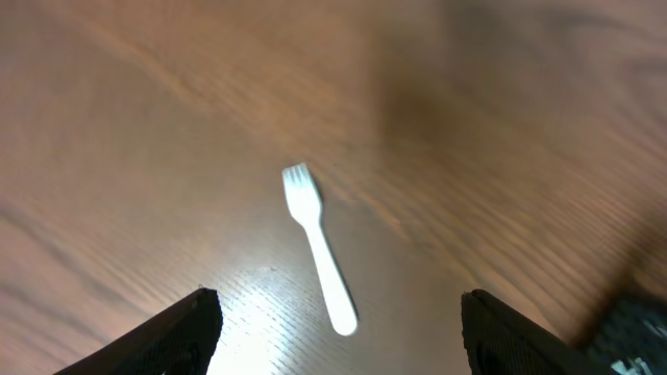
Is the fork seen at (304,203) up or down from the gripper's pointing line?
Down.

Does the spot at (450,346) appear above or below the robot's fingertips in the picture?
Below.

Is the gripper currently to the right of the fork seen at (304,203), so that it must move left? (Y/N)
Y.

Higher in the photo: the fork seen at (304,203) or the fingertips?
The fork seen at (304,203).

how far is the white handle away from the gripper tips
~23.0 cm.

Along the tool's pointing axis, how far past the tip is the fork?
~21.0 cm.

